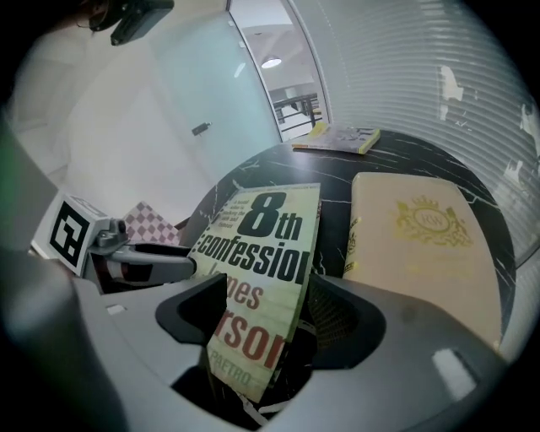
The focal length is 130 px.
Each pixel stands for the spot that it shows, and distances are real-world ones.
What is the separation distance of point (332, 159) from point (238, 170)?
0.327 metres

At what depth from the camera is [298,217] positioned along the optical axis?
0.131 m

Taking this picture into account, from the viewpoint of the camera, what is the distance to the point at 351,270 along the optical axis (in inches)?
3.44

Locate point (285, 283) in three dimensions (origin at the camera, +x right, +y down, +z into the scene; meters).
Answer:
(0.013, 0.062, 0.103)

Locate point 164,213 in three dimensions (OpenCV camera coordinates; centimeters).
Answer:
(-148.3, 0.5, 148.1)

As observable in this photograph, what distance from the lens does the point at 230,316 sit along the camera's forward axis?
0.095m

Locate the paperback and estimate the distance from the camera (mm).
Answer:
[271,245], 135 mm

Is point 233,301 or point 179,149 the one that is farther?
point 179,149

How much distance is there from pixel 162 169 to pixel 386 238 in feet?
6.040

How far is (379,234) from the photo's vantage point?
3.57 inches

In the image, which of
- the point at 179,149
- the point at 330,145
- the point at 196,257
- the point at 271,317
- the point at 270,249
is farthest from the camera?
the point at 179,149

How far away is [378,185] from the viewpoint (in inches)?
4.96

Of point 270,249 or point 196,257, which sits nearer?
point 270,249

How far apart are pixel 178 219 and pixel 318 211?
2041mm

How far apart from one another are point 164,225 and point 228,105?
1403 millimetres

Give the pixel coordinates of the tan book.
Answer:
(422,245)

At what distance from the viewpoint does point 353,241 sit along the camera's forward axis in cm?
10.4

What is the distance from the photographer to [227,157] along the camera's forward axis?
138.7 cm

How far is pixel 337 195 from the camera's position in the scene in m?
0.200
